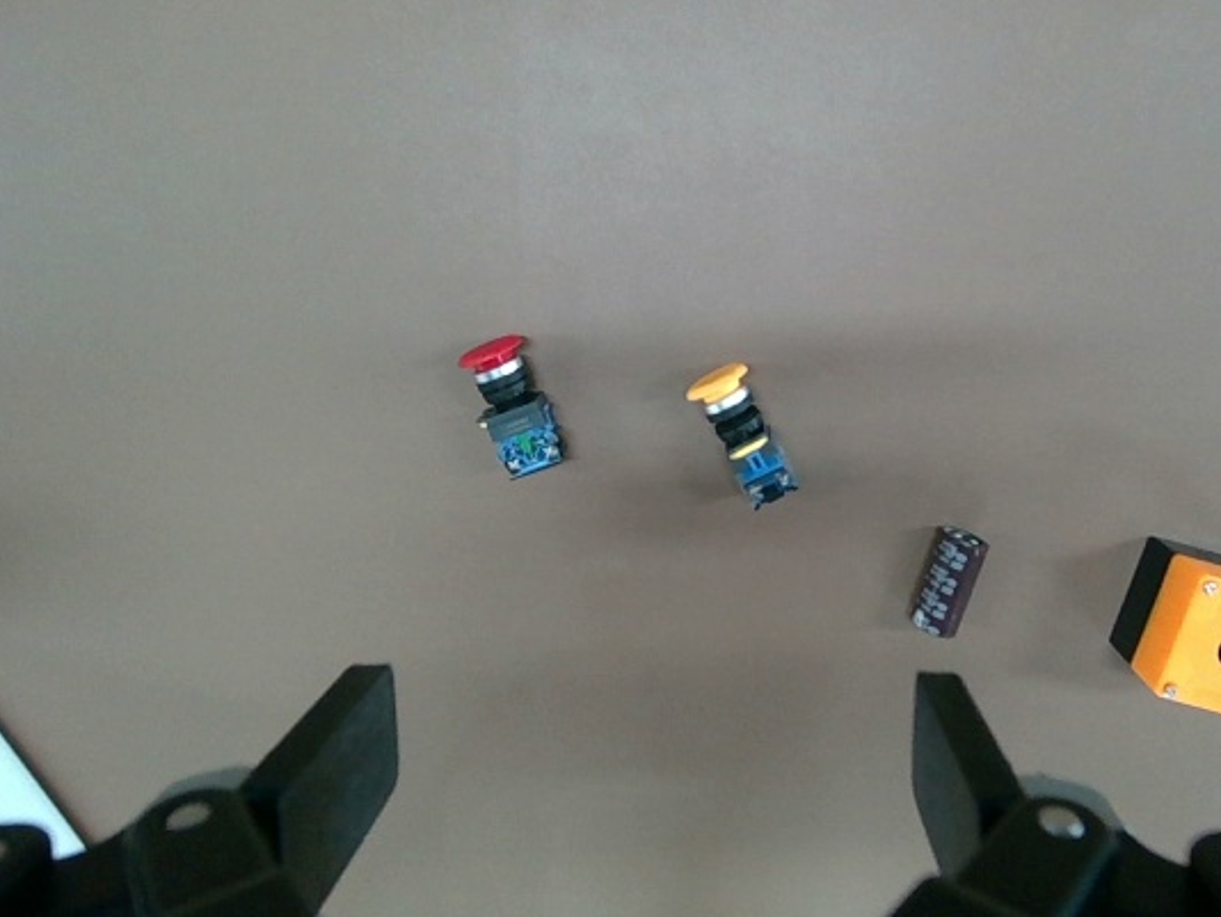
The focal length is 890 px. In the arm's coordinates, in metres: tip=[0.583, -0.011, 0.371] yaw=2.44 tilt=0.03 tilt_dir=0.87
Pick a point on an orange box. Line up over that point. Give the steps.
Orange box: at (1210, 630)
Where the gripper would land: (696, 389)
Error right in the image ≈ 0.289 m
Error up in the image ≈ -0.137 m
Image right, in the arm's axes = (cos(yaw), sin(yaw)) = (cos(2.44), sin(2.44)) = (-0.764, 0.645)
Image up, in the arm's axes = (-sin(yaw), cos(yaw)) = (-0.645, -0.764)
Move = error right × image right + error up × image up = 0.289 × (-0.764, 0.645) + (-0.137) × (-0.645, -0.764) = (-0.132, 0.291) m
Goal = tip + move = (0.583, -0.011) + (-0.132, 0.291) = (0.451, 0.280) m
Distance to move = √((-0.132)² + 0.291²) = 0.320 m
Lined up to begin with (within 0.02 m)? 0.320 ≥ 0.02, so no
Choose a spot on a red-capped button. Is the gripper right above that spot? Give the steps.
Red-capped button: at (499, 351)
Where the gripper would land: (696, 389)
Error right in the image ≈ -0.110 m
Error up in the image ≈ 0.025 m
Image right, in the arm's axes = (cos(yaw), sin(yaw)) = (cos(2.44), sin(2.44)) = (-0.764, 0.645)
Image up, in the arm's axes = (-sin(yaw), cos(yaw)) = (-0.645, -0.764)
Move = error right × image right + error up × image up = -0.110 × (-0.764, 0.645) + 0.025 × (-0.645, -0.764) = (0.068, -0.090) m
Goal = tip + move = (0.583, -0.011) + (0.068, -0.090) = (0.651, -0.101) m
Distance to move = √(0.068² + (-0.090)²) = 0.113 m
Lined up (within 0.02 m)? 0.113 ≥ 0.02, so no
